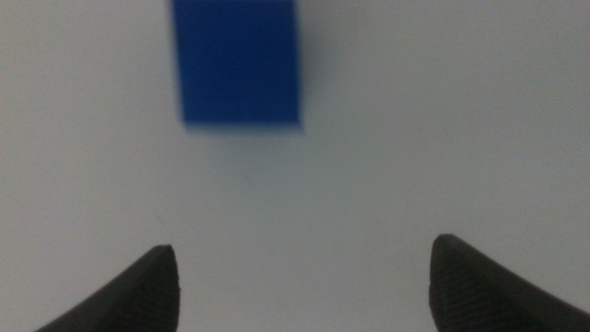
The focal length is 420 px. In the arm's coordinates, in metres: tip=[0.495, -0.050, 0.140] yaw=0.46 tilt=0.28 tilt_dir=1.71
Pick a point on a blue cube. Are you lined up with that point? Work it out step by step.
Blue cube: at (238, 63)
Going straight down, the gripper lands at: (286, 205)
Gap right in the picture ≈ -0.019 m
Gap up in the picture ≈ 0.069 m
Picture right, in the arm's axes = (cos(yaw), sin(yaw)) = (cos(0.46), sin(0.46)) = (0.896, 0.444)
Picture up, in the arm's axes = (-sin(yaw), cos(yaw)) = (-0.444, 0.896)
Move = gap right × picture right + gap up × picture up = -0.019 × (0.896, 0.444) + 0.069 × (-0.444, 0.896) = (-0.048, 0.053) m
Target = tip + move = (0.495, -0.050) + (-0.048, 0.053) = (0.447, 0.003) m
Length of the move = √((-0.048)² + 0.053²) = 0.072 m
Lined up (within 0.02 m)? 0.072 ≥ 0.02, so no
